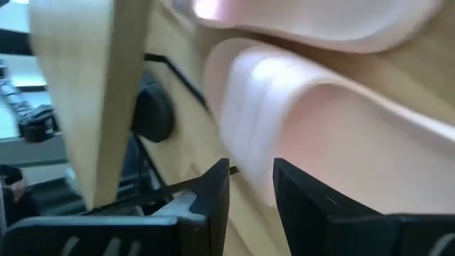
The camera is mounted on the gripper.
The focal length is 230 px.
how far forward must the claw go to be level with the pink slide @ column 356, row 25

6.7 cm

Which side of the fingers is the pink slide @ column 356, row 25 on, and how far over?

Right 7.0 cm

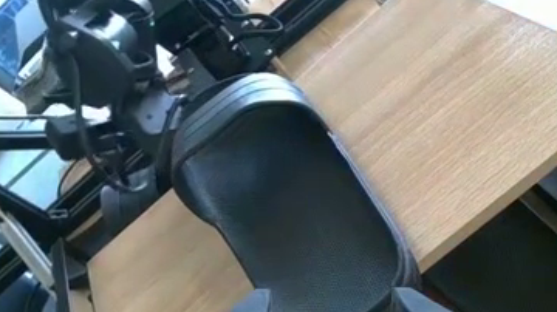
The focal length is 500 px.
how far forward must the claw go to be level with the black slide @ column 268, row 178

19.1 cm

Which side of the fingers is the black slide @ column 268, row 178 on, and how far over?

Left 2.3 cm

